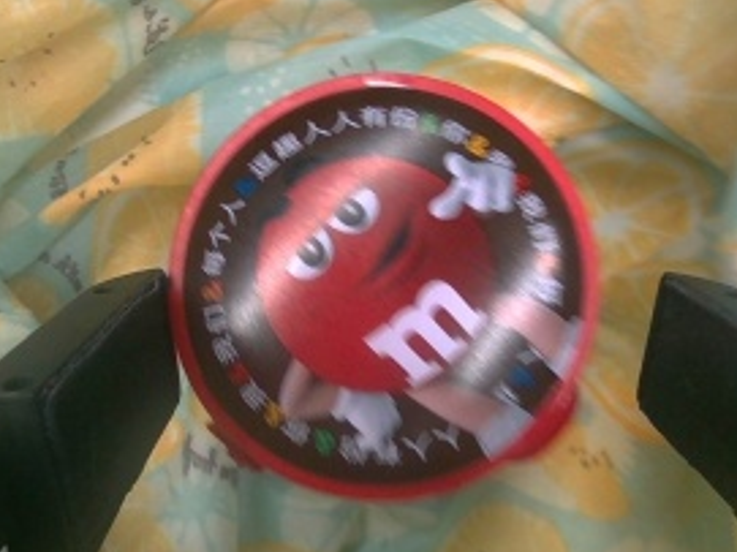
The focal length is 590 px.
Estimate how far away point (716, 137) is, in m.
0.129
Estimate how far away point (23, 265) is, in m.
0.149
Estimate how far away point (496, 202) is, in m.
0.078
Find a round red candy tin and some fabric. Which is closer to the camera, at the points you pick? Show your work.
Round red candy tin: at (384, 303), depth ≈ 7.7 cm
Fabric: at (14, 121), depth ≈ 13.2 cm
Comparison: 7.7 < 13.2
Closer: round red candy tin
